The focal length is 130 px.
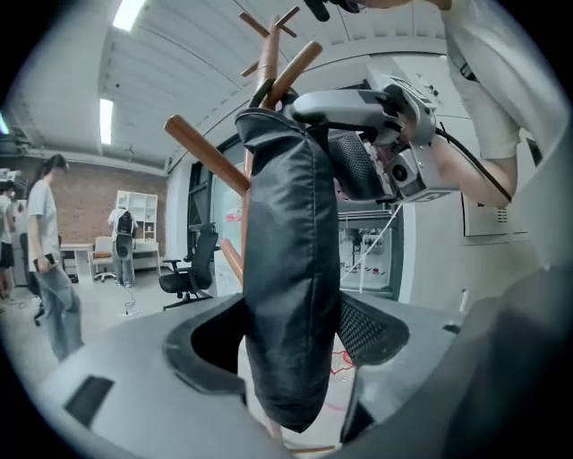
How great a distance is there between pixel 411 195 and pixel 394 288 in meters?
1.29

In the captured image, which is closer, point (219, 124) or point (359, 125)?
point (359, 125)

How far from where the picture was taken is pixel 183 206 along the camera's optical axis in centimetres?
256.9

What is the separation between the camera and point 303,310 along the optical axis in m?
0.07

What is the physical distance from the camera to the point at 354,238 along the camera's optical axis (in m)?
1.68

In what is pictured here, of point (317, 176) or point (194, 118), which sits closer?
point (317, 176)

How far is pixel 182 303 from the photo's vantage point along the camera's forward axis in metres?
1.31

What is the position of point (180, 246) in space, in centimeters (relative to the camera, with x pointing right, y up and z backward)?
(-237.5, -42.0, -251.0)

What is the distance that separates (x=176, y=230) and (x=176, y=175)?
1387 millimetres

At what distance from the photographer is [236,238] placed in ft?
3.20

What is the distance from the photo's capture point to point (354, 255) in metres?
1.69

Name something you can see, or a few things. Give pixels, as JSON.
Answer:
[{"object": "umbrella", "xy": [292, 270]}]

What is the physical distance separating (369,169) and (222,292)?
1.19 m

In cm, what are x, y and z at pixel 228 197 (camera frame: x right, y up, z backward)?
(-45.4, 23.1, -97.1)

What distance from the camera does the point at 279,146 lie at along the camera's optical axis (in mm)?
99

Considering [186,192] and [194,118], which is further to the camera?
[186,192]

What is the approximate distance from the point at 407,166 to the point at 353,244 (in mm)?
1782

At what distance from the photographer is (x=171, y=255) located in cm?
270.4
